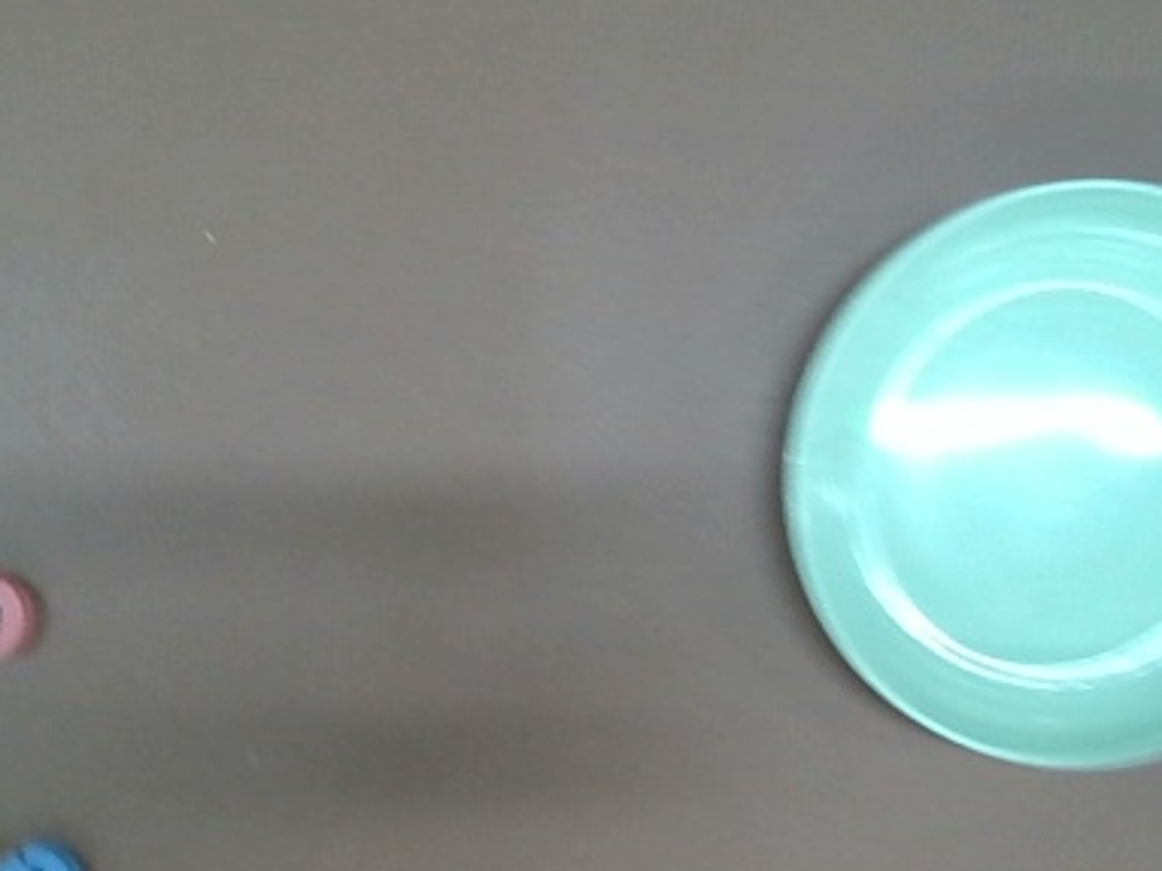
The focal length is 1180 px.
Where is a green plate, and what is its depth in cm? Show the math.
Position in the image: (1090, 444)
Opposite edges: (1086, 183), (1086, 766)
Apparent size = 766 - 183 = 583 px
Real size ~ 19.8 cm
Distance from the camera = focal length * real size / apparent size = 1180 * 19.8 / 583 = 40.1 cm
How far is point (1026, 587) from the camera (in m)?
0.41
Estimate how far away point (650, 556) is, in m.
0.42
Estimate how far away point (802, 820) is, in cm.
43.4
